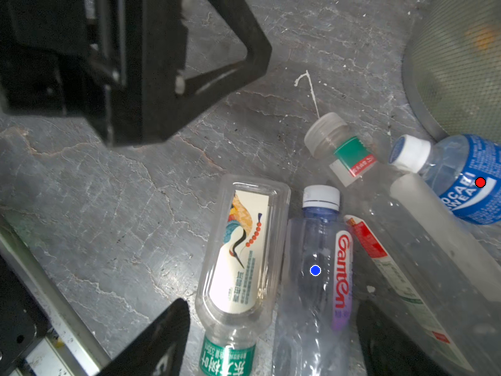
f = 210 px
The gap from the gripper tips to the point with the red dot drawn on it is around 6.9 inches.
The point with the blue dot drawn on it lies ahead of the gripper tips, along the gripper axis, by 1.9 inches.
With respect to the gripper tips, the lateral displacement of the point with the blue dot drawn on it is 1.2 inches right.
